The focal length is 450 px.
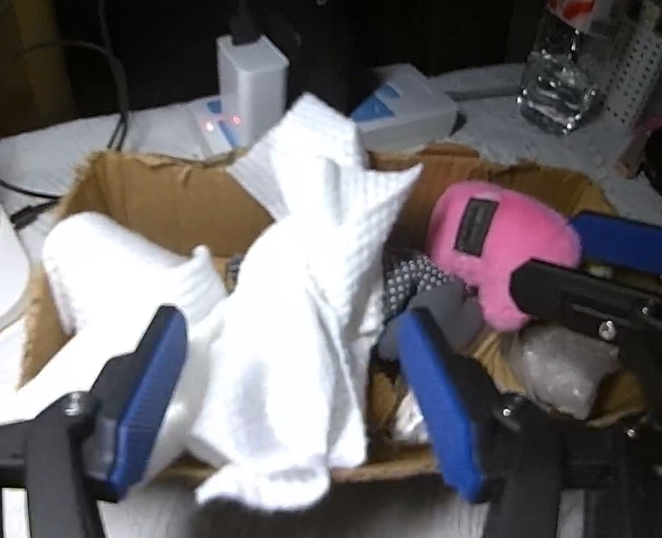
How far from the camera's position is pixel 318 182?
6.19 inches

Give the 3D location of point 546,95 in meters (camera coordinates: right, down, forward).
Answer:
(0.190, -0.142, 0.336)

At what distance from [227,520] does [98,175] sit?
155 mm

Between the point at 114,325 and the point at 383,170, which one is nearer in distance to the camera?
the point at 114,325

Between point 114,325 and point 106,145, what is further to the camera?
point 106,145

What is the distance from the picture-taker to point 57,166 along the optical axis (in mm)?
241

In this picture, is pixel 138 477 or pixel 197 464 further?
pixel 197 464

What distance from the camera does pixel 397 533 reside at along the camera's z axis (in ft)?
0.540

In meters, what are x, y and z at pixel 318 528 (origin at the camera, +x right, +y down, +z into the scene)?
(-0.003, 0.107, 0.162)

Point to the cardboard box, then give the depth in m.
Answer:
[146,189], 0.186 m

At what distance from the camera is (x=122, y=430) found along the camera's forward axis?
7.3 cm

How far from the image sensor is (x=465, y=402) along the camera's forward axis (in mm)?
87

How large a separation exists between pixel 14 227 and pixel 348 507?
0.753ft

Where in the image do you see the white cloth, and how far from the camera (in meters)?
[300, 295], 0.151 meters

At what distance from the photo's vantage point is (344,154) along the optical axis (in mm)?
169

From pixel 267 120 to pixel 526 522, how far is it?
0.223m

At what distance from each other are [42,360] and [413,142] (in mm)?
268

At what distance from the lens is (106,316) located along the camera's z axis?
4.87 inches

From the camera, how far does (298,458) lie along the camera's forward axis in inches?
4.48
